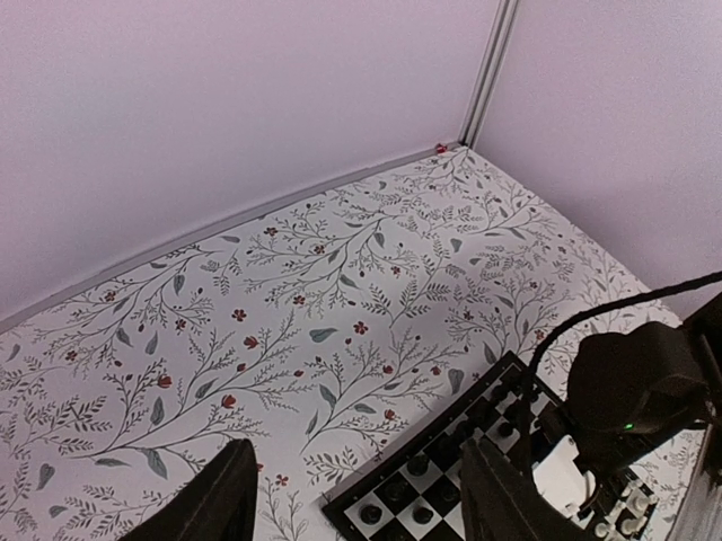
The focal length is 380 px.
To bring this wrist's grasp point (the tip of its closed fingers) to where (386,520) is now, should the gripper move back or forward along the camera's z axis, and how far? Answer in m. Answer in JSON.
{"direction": "forward", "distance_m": 0.192}

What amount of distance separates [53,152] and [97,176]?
6.5 centimetres

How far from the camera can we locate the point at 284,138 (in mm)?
534

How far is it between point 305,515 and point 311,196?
17.64 inches

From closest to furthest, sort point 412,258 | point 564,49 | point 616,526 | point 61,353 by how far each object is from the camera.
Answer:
point 616,526 → point 61,353 → point 412,258 → point 564,49

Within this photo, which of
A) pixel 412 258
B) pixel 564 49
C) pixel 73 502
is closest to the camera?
pixel 73 502

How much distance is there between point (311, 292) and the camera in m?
0.468

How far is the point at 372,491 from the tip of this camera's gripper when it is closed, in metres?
0.259

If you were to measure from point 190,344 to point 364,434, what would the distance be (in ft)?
0.693

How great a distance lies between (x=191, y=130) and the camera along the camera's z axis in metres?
0.425

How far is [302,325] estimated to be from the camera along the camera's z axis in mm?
433

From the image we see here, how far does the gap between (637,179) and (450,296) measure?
0.443 m

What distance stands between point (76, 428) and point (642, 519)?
61.8 centimetres

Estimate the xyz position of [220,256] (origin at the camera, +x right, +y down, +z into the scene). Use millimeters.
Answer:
(-179, -12, 484)

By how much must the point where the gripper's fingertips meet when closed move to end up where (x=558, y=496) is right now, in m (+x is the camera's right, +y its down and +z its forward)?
(0.138, 0.107, 0.113)

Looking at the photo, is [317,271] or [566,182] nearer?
[317,271]

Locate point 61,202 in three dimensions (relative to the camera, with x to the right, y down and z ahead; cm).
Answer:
(-34.9, -7.4, 35.8)

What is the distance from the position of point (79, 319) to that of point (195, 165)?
0.248 meters

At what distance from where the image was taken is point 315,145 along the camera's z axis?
58.3 cm

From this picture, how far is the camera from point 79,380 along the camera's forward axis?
0.335m

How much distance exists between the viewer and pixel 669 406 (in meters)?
0.163

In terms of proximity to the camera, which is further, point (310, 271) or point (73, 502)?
point (310, 271)

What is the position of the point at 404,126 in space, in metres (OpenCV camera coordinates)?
(0.089, -0.262, 0.692)

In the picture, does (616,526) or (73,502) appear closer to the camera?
(73,502)

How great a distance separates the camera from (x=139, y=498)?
10.72 inches

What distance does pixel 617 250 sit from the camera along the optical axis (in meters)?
0.647

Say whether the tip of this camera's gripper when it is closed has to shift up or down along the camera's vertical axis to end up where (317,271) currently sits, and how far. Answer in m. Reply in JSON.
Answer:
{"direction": "up", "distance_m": 0.044}
